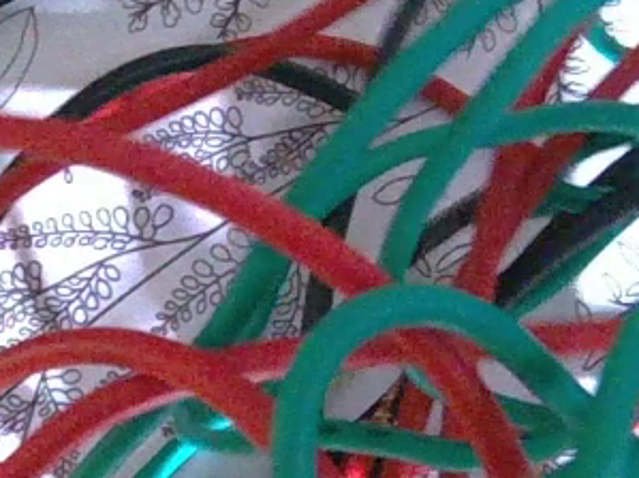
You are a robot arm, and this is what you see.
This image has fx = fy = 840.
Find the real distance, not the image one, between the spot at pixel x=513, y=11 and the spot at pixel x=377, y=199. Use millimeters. about 36 millimeters
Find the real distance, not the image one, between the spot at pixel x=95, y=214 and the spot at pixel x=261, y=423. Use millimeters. about 48 millimeters
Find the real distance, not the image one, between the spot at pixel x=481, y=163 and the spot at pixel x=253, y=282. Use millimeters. about 47 millimeters
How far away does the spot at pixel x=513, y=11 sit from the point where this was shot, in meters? about 0.127 meters
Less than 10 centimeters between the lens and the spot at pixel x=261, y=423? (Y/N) Y
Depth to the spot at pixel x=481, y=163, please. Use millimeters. about 118 millimeters
